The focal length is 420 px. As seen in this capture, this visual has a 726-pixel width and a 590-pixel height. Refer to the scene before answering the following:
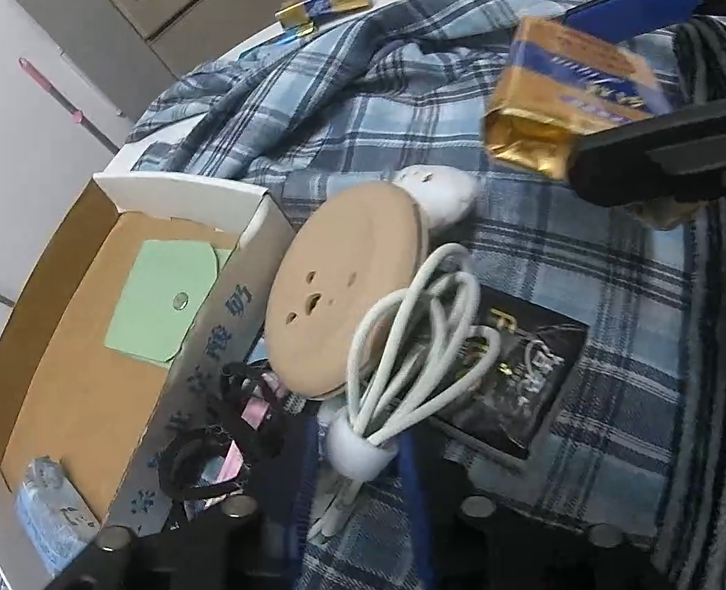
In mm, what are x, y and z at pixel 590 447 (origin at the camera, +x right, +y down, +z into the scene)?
(75, 49, 118)

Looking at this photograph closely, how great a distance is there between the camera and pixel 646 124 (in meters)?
0.068

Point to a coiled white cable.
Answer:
(412,348)

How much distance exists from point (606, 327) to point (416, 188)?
8.9 cm

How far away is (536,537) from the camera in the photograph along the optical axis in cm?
6.5

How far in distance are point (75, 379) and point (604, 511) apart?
28.5 cm

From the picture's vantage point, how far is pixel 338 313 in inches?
5.43

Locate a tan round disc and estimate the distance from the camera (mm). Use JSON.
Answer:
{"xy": [344, 280], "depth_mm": 142}

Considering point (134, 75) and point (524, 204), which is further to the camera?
point (134, 75)

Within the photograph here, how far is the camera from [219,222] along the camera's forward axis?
0.219 metres

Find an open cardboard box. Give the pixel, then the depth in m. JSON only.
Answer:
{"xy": [84, 375], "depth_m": 0.217}

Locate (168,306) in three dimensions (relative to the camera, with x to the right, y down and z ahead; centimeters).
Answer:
(-10.3, 0.5, 20.8)

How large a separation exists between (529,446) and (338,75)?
211 mm

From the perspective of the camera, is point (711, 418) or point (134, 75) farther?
point (134, 75)

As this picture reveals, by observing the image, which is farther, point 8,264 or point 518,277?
point 8,264

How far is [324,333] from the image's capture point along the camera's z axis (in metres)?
0.139

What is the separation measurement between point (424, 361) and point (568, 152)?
66 millimetres

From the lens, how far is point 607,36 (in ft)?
0.393

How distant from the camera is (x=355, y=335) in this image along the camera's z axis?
0.415 feet

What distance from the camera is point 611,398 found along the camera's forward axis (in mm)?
123
